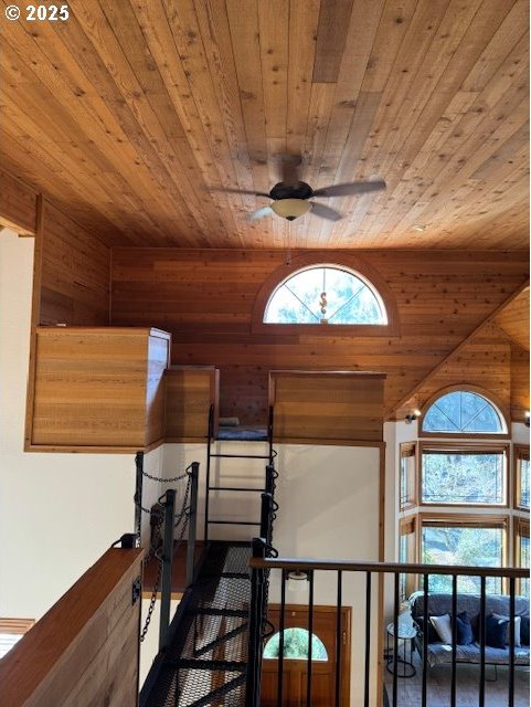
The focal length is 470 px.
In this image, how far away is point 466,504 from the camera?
8961mm

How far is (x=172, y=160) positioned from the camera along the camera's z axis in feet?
11.5

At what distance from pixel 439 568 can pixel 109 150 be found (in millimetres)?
3306

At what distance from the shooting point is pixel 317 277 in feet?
21.0

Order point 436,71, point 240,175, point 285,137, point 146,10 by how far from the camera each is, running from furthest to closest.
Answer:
point 240,175 > point 285,137 > point 436,71 > point 146,10

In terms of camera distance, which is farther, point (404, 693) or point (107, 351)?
point (404, 693)

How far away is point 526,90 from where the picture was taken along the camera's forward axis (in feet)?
8.29

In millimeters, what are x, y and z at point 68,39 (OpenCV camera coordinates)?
(-927, -1482, 2211)

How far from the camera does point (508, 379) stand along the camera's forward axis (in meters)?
8.72

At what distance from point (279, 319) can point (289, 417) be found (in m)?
1.95

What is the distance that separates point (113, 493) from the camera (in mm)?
4262

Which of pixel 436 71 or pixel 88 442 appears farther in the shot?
pixel 88 442

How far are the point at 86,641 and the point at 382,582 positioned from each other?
3.85 m

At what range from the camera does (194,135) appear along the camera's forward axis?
122 inches

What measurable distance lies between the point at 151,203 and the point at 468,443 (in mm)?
7327

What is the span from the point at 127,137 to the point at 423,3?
1.98 m

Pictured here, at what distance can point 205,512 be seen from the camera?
474 centimetres

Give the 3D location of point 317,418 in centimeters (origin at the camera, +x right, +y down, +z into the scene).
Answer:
(52, 65, 471)

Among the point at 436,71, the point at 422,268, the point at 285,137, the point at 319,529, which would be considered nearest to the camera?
the point at 436,71

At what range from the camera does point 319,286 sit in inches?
252

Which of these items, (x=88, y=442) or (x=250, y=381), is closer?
(x=88, y=442)

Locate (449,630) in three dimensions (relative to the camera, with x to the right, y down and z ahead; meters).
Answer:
(3.03, 4.55, 7.70)

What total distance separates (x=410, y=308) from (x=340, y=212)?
2.06 m
